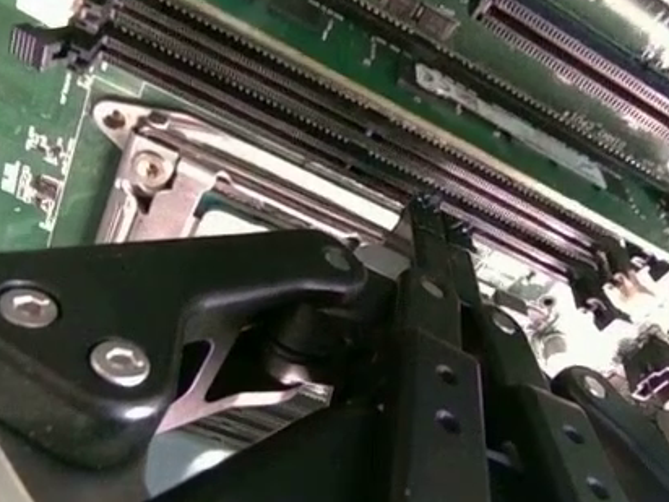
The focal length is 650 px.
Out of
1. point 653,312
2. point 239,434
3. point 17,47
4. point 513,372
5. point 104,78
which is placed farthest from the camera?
point 239,434

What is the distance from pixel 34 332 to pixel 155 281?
1.9cm

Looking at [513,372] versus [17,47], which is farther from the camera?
[17,47]

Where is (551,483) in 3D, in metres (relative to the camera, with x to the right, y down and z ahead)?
(0.027, 0.029, 0.078)

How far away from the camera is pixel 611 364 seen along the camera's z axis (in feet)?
0.646

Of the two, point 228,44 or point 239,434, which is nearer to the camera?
point 228,44

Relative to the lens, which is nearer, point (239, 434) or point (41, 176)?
point (41, 176)

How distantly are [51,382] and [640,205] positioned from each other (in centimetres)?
12.2

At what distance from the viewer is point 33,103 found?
0.519ft

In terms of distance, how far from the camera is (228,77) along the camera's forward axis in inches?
5.80

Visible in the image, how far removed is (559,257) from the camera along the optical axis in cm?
16.8

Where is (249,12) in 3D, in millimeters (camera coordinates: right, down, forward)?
(-14, -40, 110)

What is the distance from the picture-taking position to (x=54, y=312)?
7.5cm

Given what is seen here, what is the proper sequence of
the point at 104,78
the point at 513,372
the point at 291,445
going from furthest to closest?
1. the point at 104,78
2. the point at 513,372
3. the point at 291,445

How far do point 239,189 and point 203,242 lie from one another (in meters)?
0.061

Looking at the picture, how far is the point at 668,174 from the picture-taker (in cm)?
15.3

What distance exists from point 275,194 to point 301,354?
0.063 m

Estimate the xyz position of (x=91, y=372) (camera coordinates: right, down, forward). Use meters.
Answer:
(-0.026, 0.013, 0.070)

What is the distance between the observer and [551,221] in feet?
0.523

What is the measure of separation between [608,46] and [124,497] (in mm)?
122

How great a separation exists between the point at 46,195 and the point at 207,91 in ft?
0.194

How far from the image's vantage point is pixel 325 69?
110 millimetres

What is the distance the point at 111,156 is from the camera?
0.165 m
